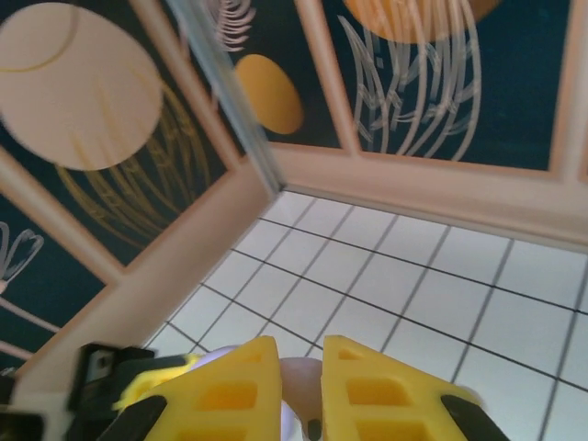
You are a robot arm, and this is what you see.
point (148, 335) behind the pale lavender earbud seen at (303, 390) (depth):
62.1 cm
point (458, 294) z-depth:
54.3 cm
distance from camera to point (217, 291):
73.0 cm
which farther point (495, 338) or point (135, 132):
point (135, 132)
farther of point (448, 373) and point (78, 414):
point (448, 373)
